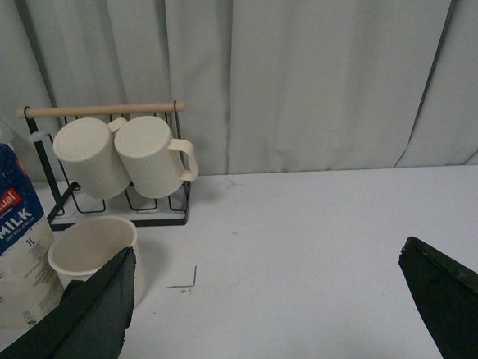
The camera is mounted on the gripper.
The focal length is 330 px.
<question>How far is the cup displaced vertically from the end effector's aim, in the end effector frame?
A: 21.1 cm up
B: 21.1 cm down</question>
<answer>B: 21.1 cm down</answer>
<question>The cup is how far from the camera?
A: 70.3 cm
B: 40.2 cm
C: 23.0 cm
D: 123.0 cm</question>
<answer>B: 40.2 cm</answer>
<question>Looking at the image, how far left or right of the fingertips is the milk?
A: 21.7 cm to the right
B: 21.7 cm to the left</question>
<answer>B: 21.7 cm to the left</answer>
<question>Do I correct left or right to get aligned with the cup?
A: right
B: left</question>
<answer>B: left</answer>
